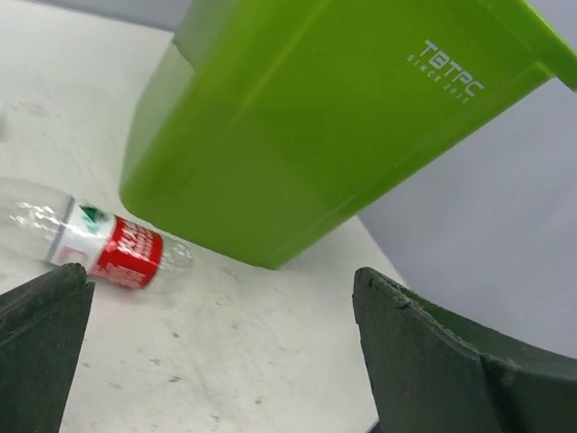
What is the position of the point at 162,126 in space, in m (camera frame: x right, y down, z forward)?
(-0.122, -0.087, 0.424)

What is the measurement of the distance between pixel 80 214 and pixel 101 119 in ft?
0.71

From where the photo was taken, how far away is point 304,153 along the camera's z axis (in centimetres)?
43.1

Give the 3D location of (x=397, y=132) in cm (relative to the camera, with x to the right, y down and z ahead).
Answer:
(9.8, -7.6, 42.2)

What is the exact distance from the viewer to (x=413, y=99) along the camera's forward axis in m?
0.39

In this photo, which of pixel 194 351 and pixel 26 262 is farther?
pixel 194 351

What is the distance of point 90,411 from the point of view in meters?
0.34

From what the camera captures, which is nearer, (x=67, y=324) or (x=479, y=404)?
(x=479, y=404)

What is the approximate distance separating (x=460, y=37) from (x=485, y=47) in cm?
2.3

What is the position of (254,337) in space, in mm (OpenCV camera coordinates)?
(-39, 136, 500)

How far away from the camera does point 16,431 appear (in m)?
0.09

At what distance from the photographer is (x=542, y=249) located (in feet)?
2.43

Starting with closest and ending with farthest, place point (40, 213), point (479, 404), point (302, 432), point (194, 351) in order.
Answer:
1. point (479, 404)
2. point (40, 213)
3. point (194, 351)
4. point (302, 432)

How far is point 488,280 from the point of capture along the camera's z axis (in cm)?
78.9

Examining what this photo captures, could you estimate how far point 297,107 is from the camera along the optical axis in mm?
389

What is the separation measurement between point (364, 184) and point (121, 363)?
29.2 centimetres

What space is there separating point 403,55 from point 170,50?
0.30m

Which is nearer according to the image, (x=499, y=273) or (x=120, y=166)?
(x=120, y=166)

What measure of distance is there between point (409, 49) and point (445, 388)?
320mm

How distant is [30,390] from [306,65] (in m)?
0.31

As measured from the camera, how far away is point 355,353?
1.980 ft

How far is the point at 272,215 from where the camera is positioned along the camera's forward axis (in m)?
0.50

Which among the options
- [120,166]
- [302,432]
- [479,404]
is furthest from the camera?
[120,166]
